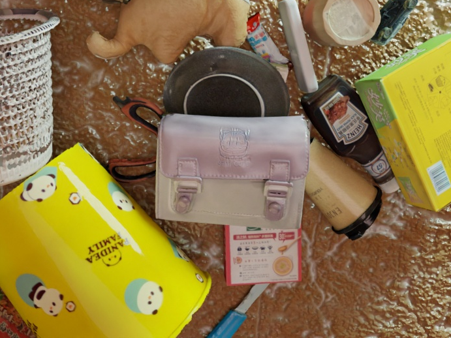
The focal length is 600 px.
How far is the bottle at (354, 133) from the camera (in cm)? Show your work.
Opposite edges: (318, 82), (396, 191)
True size parallel to the image plane ≈ 19.7 cm
Apparent size = √((396 - 318)² + (191 - 82)²) = 134 px
Depth = focal length · true size / apparent size = 600 · 19.7 / 134 = 88.2 cm
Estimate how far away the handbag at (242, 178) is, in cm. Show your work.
Opposite edges: (156, 171), (308, 171)
True size parallel to the image plane ≈ 20.3 cm
Apparent size = 308 - 156 = 152 px
Depth = focal length · true size / apparent size = 600 · 20.3 / 152 = 80.1 cm
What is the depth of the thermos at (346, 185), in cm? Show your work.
Opposite edges: (309, 160), (377, 215)
True size parallel to the image plane ≈ 12.8 cm
Apparent size = √((377 - 309)² + (215 - 160)²) = 87 px
Depth = focal length · true size / apparent size = 600 · 12.8 / 87 = 88.3 cm
